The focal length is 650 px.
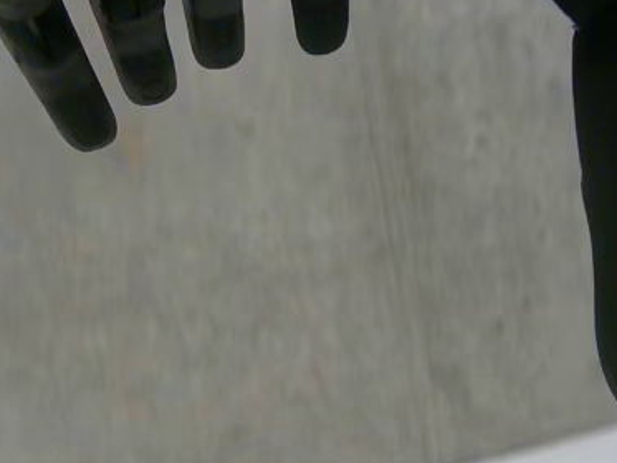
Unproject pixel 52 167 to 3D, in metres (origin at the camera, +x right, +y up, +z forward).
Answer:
(-0.243, 0.059, 0.638)

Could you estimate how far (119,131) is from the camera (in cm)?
64.6

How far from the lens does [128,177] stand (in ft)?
2.13

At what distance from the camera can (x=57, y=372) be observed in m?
0.64

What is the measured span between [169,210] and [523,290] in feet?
1.28

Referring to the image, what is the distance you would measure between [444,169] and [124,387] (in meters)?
0.40

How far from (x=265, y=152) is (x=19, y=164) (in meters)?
0.23

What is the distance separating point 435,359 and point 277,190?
0.821 ft

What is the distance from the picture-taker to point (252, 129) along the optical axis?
666mm

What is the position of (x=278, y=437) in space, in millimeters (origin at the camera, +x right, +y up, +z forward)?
(-31, -218, 671)

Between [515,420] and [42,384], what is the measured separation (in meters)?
0.51

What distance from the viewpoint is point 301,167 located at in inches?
26.54

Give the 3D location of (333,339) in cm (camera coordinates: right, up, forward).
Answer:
(2.6, -11.5, 68.0)

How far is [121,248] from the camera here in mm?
648

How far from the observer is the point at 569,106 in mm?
721

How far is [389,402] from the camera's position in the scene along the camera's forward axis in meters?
0.69

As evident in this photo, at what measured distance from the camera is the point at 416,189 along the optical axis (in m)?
0.69

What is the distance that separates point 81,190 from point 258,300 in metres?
0.20
